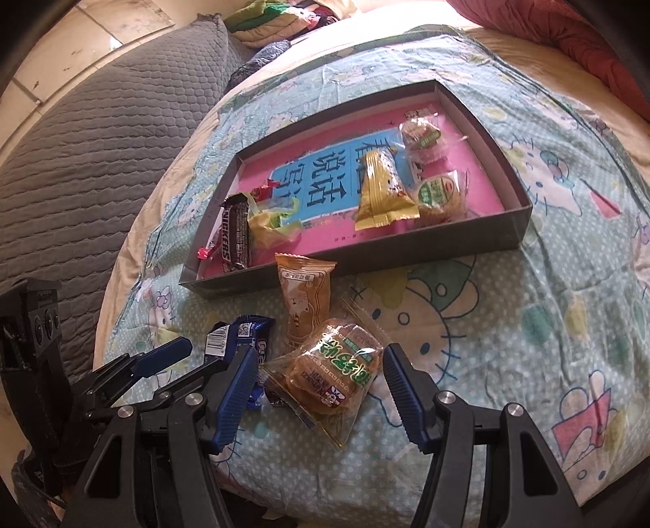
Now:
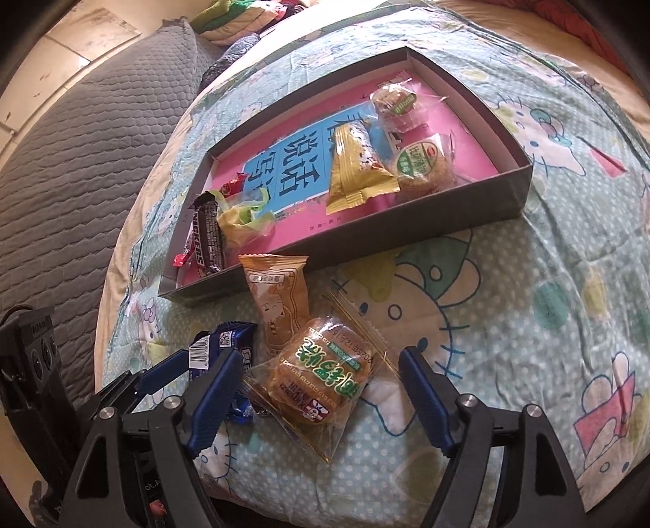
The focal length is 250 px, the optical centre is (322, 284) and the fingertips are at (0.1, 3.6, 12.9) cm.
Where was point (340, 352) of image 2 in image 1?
[354, 347]
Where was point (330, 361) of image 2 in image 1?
[346, 354]
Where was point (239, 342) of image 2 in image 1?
[257, 333]
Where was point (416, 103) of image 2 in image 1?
[440, 139]
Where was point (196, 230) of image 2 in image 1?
[226, 227]
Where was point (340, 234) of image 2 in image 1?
[361, 249]
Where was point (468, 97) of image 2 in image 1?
[486, 139]
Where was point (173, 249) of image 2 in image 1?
[197, 242]
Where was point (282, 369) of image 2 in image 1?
[303, 359]
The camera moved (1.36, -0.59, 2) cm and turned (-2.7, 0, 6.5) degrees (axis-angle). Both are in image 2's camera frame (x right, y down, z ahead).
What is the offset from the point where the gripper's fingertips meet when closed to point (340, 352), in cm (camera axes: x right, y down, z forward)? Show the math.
Same point in image 1: (354, 347)
Lens distortion: too large to triangulate
Depth ≈ 11.4 cm
Right of the camera = (x − centre x) × depth / focal length = (340 − 322) × 11.4 / 250 = 0.8 cm
Down from the camera = (y − centre y) × depth / focal length = (352 − 284) × 11.4 / 250 = 3.1 cm
From the fingertips = (right, down, depth) − fingertips = (0.8, 3.1, 11.4) − (0.1, 3.6, 12.9) = (0.7, -0.5, -1.5) cm
Between the fingers? yes
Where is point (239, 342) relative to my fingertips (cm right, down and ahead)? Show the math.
Same point in image 1: (257, 333)
Lens distortion: too large to triangulate
Depth ≈ 15.9 cm
Right of the camera ≈ -5.6 cm
Down from the camera ≈ 3.9 cm
From the fingertips = (right, down, depth) − fingertips = (-5.6, 3.9, 15.9) − (0.1, 3.6, 12.9) = (-5.7, 0.3, 3.0) cm
Between the fingers? no
